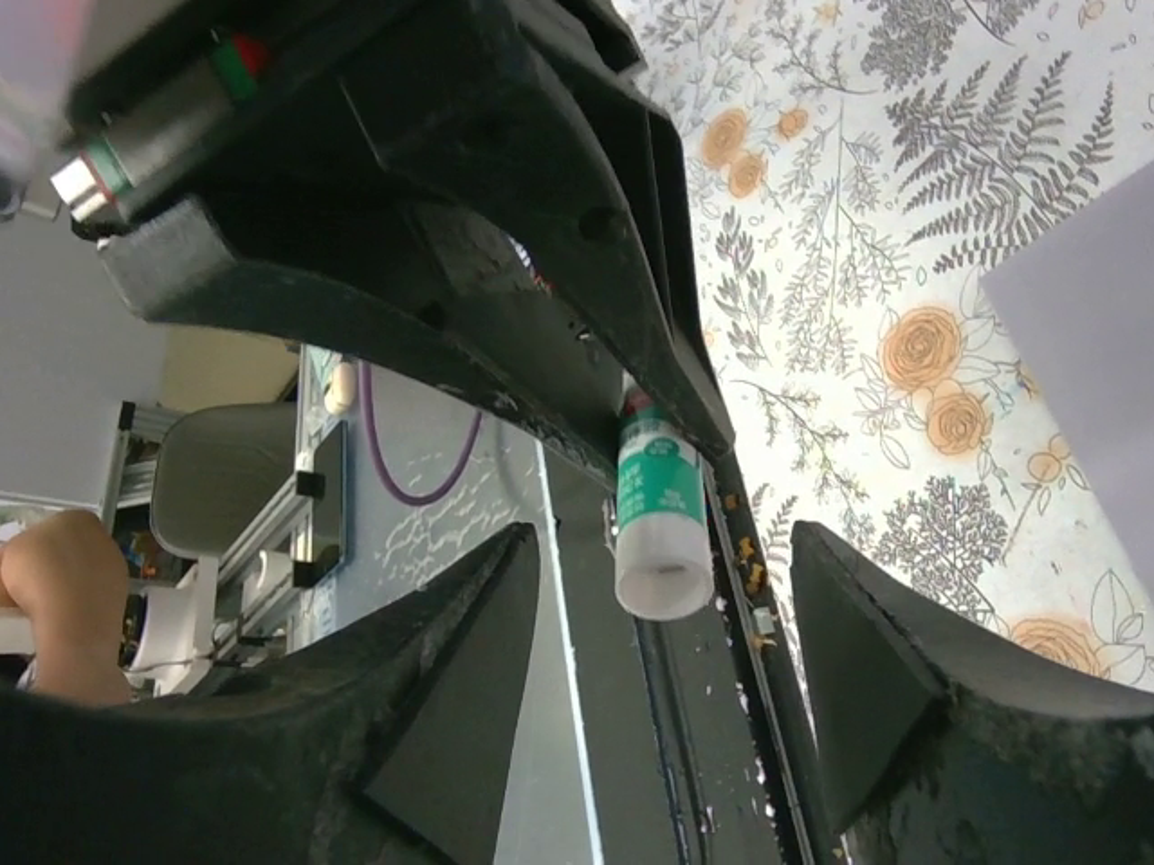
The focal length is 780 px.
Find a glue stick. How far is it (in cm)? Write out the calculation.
Position in the image: (662, 550)
Endpoints: (617, 499), (704, 499)
Size in the image = 704 − 617 = 87 px
Real size ≈ 1.8 cm
Depth = focal length × real size / size in the image = 780 × 1.8 / 87 = 16.1 cm
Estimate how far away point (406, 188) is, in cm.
13.9
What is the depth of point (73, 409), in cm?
200.5
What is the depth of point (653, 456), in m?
0.173
